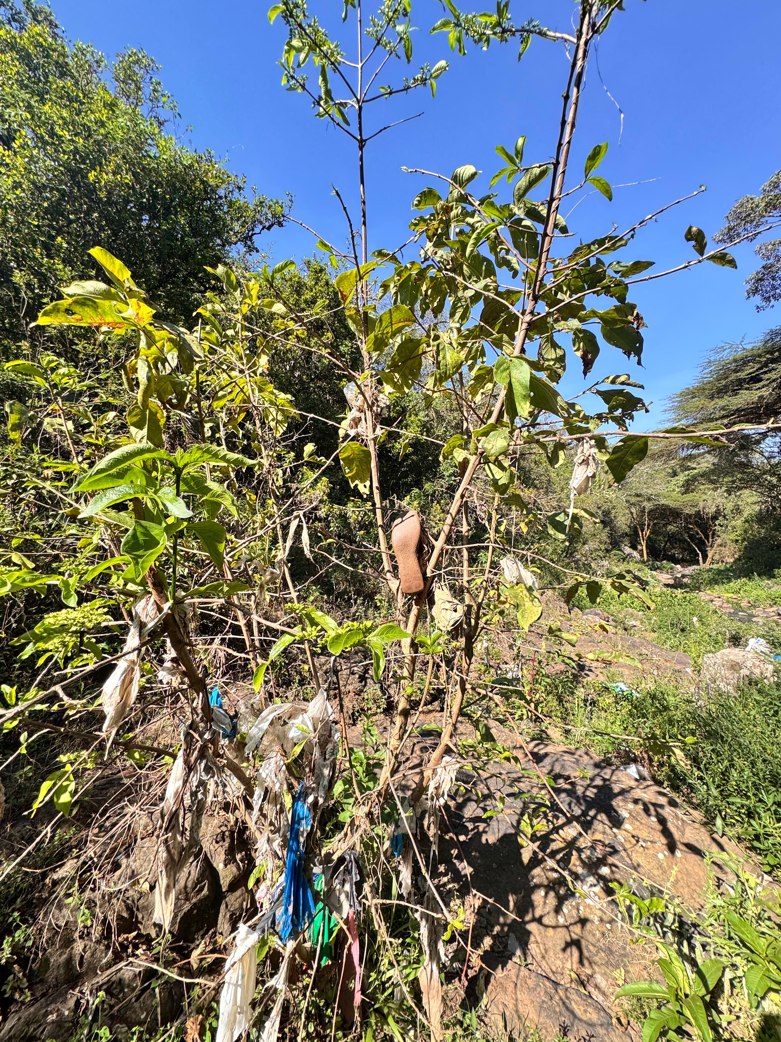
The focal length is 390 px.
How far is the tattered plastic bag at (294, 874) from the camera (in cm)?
78.7
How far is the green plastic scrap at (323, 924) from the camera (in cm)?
90.4
